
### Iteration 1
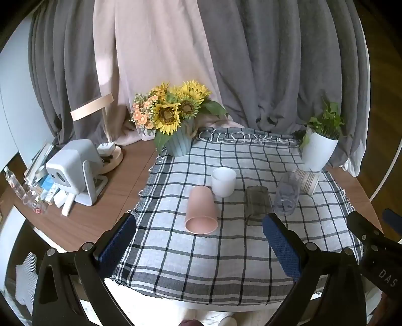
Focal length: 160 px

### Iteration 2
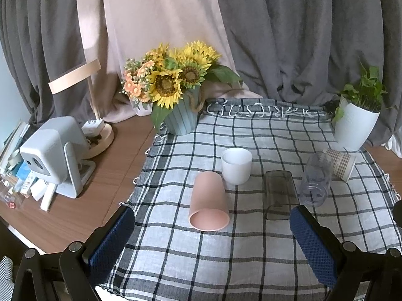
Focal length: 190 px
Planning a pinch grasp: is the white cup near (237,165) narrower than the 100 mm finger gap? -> yes
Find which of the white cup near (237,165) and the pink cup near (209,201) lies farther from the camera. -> the white cup
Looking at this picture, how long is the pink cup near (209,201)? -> approx. 120 mm
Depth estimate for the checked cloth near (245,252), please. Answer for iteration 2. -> approx. 304 mm

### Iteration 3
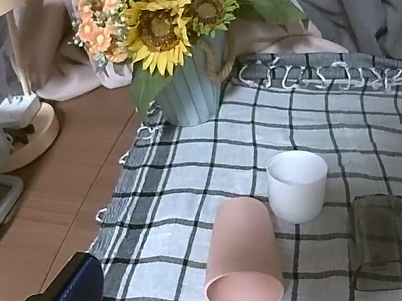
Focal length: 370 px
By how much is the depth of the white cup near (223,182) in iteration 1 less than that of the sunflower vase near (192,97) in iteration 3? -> 163 mm
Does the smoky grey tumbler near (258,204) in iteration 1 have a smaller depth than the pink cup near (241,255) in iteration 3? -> no
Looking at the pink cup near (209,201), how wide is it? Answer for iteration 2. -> approx. 68 mm
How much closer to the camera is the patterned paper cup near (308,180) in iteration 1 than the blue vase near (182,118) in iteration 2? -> 157 mm
